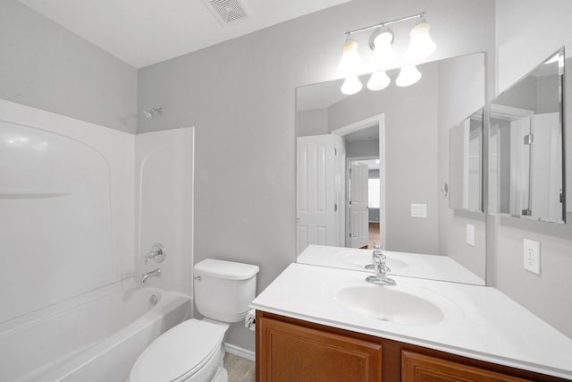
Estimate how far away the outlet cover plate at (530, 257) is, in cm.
80.1
